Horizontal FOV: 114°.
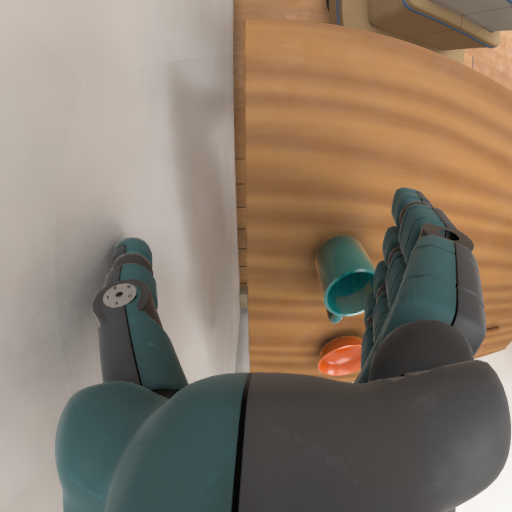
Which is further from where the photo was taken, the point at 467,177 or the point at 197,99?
the point at 197,99

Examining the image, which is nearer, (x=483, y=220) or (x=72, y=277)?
(x=72, y=277)

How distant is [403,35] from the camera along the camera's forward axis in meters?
0.514

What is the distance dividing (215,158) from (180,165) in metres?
0.276

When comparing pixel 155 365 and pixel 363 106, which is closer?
pixel 155 365

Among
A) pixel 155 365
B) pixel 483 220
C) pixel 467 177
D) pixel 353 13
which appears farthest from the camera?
pixel 353 13

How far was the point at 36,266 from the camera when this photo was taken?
0.300ft

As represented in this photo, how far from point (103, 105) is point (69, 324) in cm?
14.2

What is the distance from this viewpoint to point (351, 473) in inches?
0.76

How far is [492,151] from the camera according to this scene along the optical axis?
22.2 cm

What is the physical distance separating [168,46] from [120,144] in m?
0.163

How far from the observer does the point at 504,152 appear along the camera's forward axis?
0.717ft

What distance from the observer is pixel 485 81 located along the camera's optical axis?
0.172 m

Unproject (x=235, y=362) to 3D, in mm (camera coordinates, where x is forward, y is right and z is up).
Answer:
(1144, -97, -506)

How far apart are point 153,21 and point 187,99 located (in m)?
0.152

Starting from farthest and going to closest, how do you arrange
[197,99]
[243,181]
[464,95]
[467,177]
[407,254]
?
[243,181], [197,99], [467,177], [464,95], [407,254]

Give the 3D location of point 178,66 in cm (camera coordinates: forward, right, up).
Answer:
(25.7, -10.0, 24.4)

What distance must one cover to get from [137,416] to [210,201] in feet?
1.715

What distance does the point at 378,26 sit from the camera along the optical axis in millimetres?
503

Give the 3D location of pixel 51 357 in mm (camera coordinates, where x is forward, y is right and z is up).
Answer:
(96, -106, -53)

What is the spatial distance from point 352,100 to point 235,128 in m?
0.813

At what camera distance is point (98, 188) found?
14.3 cm

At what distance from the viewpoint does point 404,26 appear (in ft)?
1.440
